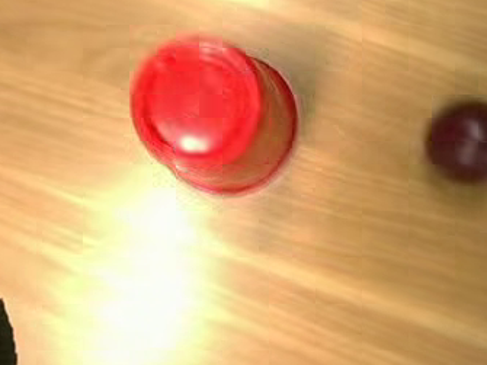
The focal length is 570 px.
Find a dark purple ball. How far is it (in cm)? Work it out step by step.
Position in the image: (471, 143)
Endpoints: (453, 181), (483, 101)
Span in pixels = sqrt((483 - 453)^2 + (181 - 101)^2) = 85 px
Actual span ≈ 5.0 cm
Distance = focal length * actual span / span in pixels = 570 * 5.0 / 85 = 33.5 cm
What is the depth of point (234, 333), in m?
0.366
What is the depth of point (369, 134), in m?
0.370
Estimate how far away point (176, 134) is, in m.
0.264
